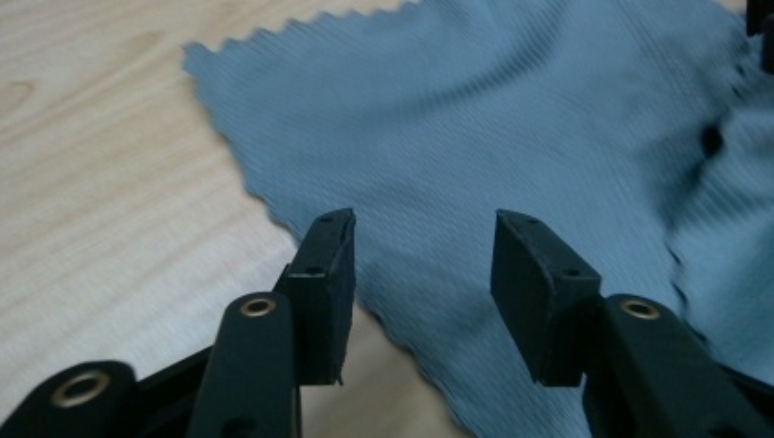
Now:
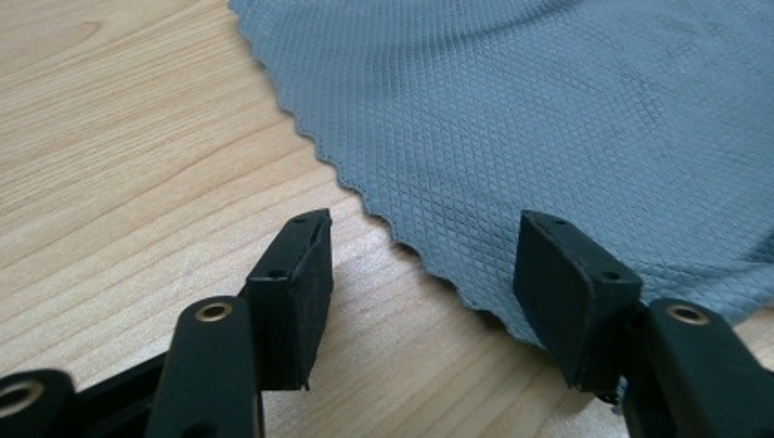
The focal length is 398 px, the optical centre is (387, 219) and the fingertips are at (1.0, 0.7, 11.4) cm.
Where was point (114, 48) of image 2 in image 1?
[51, 118]
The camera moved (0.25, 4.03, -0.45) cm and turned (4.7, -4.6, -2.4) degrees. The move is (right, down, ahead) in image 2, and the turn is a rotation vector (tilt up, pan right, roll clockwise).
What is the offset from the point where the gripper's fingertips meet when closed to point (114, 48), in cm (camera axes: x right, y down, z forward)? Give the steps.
In image 1: (51, 118)
Lens distortion: small
Without the rotation = (51, 118) rotated by (-4.7, 4.6, 2.4) degrees = (111, 145)
Disparity in y = 145 - 48 = 97 px
Pixels from centre = 145 - 219 = -74 px
Depth = (focal length · move down - pixels from centre · move ahead) / disparity = (398 · 4.03 - (-74) · (-0.45)) / 97 = (1603.94 - 33.3) / 97 = 1570.64 / 97 = 16.2 cm
Right of the camera ≈ -11.3 cm
Down from the camera ≈ -7.1 cm
Offset = (right, down, depth) - fingertips = (-11.3, -7.1, 16.2) - (1.0, 0.7, 11.4) = (-12.3, -7.8, 4.8) cm
Is that point where the fingertips would close? no
